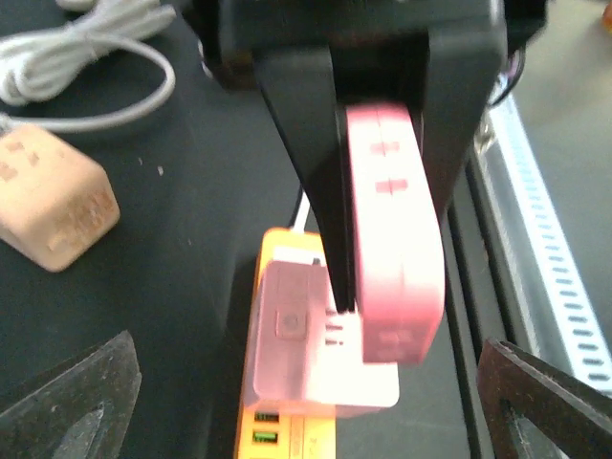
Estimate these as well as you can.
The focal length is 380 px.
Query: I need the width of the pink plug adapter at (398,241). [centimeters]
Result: 1.7 centimeters
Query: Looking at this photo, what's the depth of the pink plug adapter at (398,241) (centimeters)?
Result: 7.7 centimeters
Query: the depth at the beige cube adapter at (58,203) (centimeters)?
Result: 19.9 centimeters
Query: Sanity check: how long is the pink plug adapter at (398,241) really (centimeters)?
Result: 6.9 centimeters
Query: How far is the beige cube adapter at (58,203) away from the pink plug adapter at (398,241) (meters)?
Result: 0.196 meters
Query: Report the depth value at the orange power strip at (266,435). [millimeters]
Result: 184 millimeters
